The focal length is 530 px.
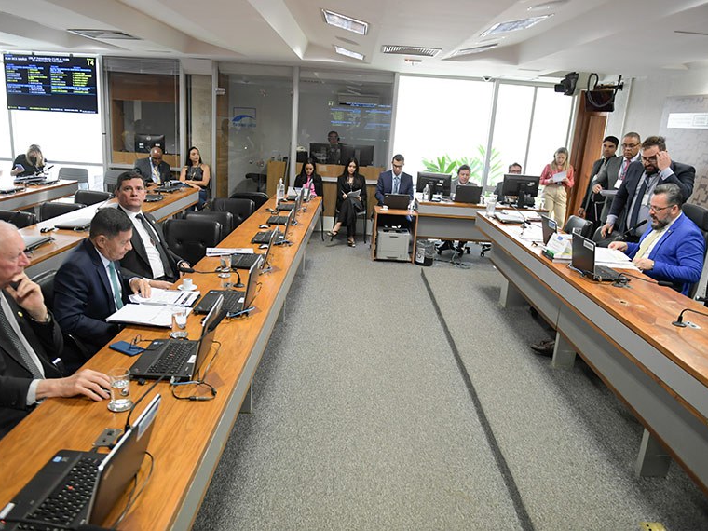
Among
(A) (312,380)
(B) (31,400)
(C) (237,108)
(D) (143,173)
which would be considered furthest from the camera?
(C) (237,108)

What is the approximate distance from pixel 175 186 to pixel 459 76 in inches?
198

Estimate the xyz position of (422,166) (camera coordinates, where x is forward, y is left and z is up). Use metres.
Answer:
(9.48, -1.22, 1.78)

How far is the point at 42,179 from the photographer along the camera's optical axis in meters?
6.88

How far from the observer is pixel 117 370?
77.4 inches

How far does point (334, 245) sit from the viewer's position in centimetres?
785

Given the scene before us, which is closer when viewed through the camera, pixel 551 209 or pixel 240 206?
pixel 240 206

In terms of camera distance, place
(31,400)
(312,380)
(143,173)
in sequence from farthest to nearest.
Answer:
1. (143,173)
2. (312,380)
3. (31,400)

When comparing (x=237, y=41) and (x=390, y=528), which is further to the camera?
(x=237, y=41)

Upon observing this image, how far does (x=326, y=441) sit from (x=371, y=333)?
5.57 ft

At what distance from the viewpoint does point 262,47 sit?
6.76 m

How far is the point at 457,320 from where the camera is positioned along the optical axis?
502 centimetres

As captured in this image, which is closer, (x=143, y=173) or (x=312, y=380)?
(x=312, y=380)

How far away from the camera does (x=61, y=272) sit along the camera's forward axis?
2.62 m

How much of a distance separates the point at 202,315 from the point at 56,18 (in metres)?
4.63

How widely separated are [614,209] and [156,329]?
474cm

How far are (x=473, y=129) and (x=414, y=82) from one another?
131cm

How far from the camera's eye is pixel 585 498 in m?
2.65

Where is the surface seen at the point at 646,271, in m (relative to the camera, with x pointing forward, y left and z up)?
(3.87, -2.12, -0.04)

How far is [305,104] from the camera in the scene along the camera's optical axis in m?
8.73

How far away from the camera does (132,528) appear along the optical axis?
1.34 m

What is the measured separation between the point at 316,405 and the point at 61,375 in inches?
60.5

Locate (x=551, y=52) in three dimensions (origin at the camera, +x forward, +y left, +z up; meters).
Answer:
(6.02, -2.23, 2.41)
